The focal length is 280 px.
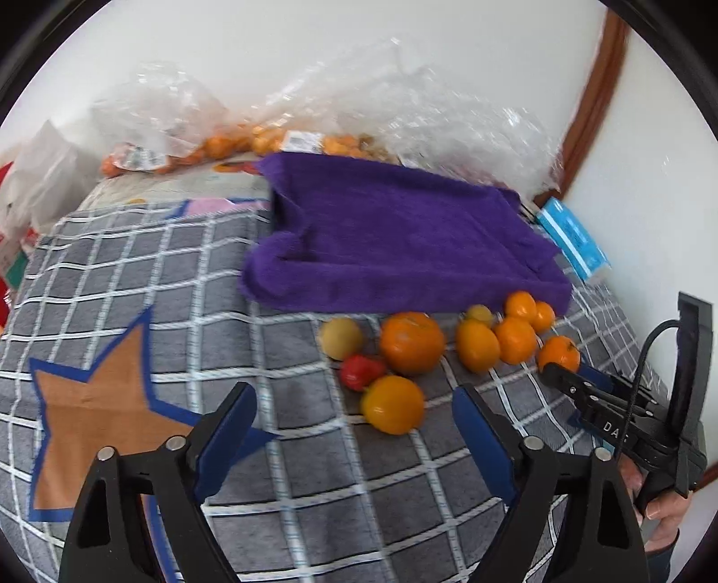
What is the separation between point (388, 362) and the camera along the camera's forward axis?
0.545ft

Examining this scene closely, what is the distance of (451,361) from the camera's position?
0.620 ft

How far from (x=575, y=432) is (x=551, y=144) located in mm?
560

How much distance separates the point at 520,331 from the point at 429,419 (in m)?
0.104

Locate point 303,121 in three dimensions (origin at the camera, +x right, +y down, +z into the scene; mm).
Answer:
(-73, -272, 321)

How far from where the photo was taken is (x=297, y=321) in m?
0.180

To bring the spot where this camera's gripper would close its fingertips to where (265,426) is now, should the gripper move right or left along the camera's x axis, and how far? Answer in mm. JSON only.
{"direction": "left", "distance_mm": 47}

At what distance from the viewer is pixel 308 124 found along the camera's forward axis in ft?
1.066

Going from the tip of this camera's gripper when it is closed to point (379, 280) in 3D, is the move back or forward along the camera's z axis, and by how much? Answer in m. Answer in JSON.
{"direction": "forward", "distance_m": 0.048}

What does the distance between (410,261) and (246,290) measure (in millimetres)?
145

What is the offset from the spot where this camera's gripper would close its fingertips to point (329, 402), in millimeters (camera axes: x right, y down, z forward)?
(-14, 17, 19)

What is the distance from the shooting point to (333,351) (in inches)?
6.32

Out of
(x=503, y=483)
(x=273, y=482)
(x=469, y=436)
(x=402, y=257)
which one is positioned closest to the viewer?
(x=503, y=483)

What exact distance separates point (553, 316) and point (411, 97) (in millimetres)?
374

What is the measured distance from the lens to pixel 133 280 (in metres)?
0.166

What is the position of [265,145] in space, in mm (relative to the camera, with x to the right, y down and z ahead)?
(-128, -239, 329)

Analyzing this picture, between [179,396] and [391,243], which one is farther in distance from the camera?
[391,243]

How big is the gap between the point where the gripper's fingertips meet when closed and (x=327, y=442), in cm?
3.7

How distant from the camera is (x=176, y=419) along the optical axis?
0.390 feet

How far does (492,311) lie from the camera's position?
0.230 meters

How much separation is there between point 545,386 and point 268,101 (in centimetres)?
49.8

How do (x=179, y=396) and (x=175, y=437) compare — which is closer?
(x=175, y=437)

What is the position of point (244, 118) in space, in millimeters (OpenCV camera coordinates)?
(-171, -301, 327)

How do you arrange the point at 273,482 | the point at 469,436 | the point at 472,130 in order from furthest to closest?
the point at 472,130
the point at 273,482
the point at 469,436

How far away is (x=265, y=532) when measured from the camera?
0.312 feet

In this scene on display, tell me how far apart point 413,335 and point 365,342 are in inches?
1.39
